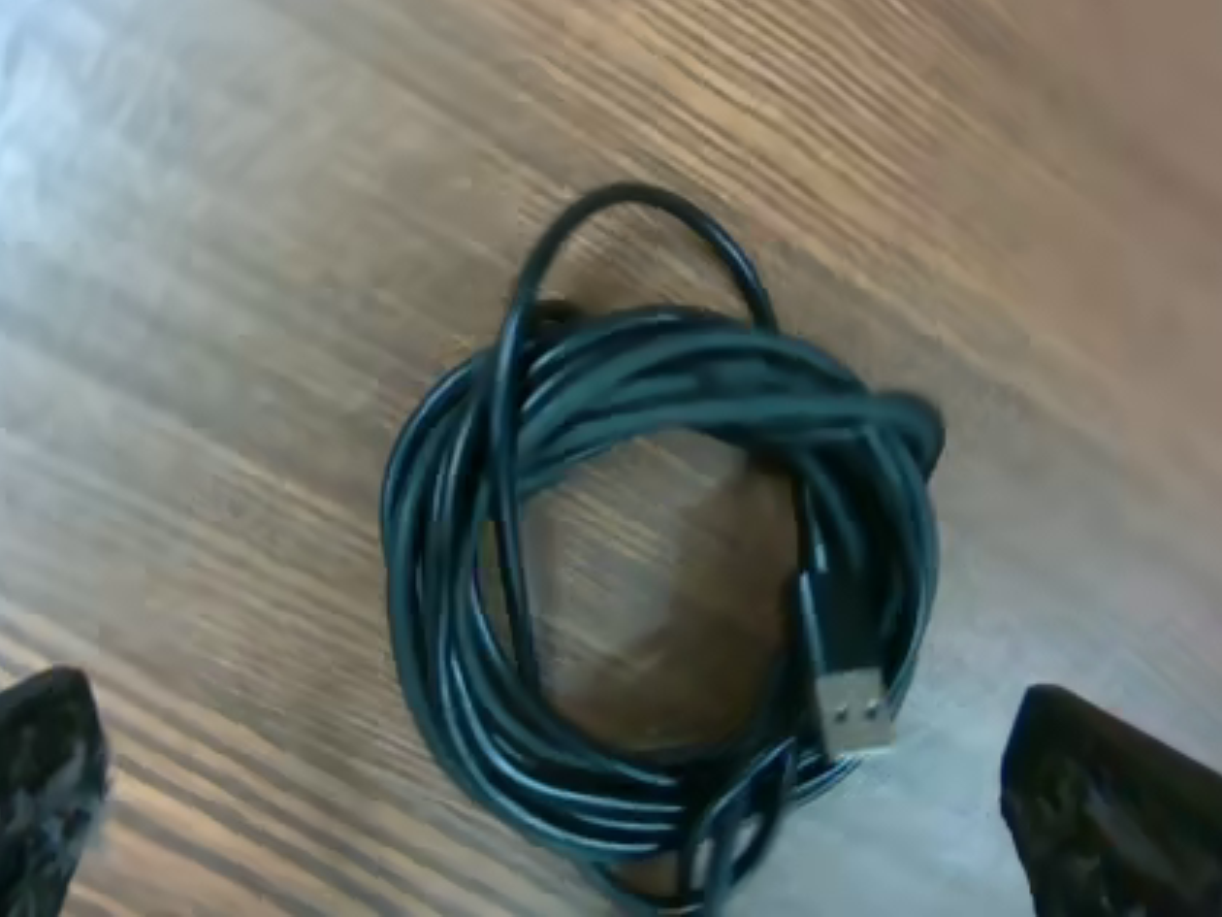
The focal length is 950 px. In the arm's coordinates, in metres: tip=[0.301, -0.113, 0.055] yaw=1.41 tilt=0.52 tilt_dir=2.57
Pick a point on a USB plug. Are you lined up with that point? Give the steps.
USB plug: at (856, 703)
Going straight down, the gripper lands at: (482, 617)
Offset right in the image ≈ 0.059 m
Offset up in the image ≈ -0.015 m
Image right, in the arm's axes = (cos(yaw), sin(yaw)) = (cos(1.41), sin(1.41)) = (0.160, 0.987)
Image up, in the arm's axes = (-sin(yaw), cos(yaw)) = (-0.987, 0.160)
Move = offset right · image right + offset up · image up = 0.059 · (0.160, 0.987) + (-0.015) · (-0.987, 0.160) = (0.024, 0.056) m
Target = tip + move = (0.301, -0.113) + (0.024, 0.056) = (0.325, -0.057) m
Length of the move = √(0.024² + 0.056²) = 0.061 m
Lined up (within 0.02 m)? 0.061 ≥ 0.02, so no
